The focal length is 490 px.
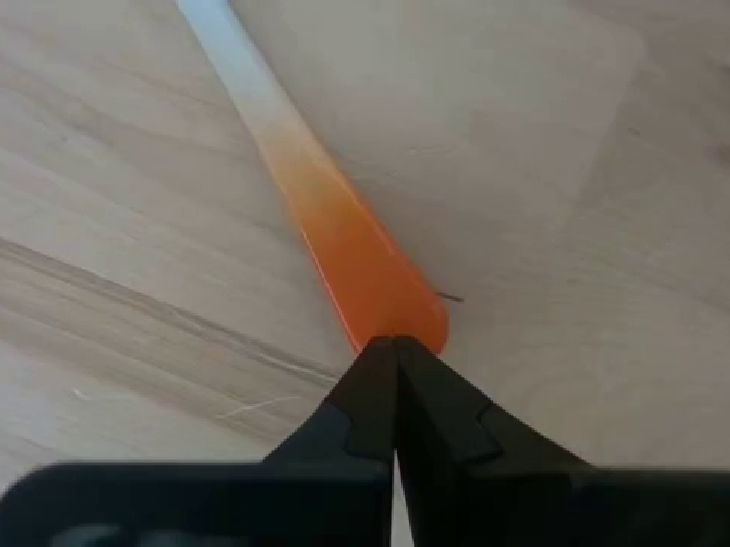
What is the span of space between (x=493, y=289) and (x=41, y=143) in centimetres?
10.2

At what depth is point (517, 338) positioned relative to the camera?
11.0 cm

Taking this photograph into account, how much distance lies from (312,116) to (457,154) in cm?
3.1

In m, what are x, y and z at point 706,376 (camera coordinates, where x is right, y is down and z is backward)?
(0.076, 0.023, -0.112)

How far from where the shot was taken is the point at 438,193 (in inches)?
4.09

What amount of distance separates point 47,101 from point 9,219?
2.7cm

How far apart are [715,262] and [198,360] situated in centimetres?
11.5

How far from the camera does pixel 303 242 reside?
10.5 cm

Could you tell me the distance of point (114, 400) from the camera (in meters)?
0.11

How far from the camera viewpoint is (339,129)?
0.10 m

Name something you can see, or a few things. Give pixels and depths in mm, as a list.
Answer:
- orange handle (356, 249): 102 mm

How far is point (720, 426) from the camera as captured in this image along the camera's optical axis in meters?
0.11

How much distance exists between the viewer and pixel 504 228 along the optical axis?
0.10 m

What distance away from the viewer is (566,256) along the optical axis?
0.349 feet

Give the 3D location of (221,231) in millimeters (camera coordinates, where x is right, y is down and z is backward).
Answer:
(-31, -9, -105)
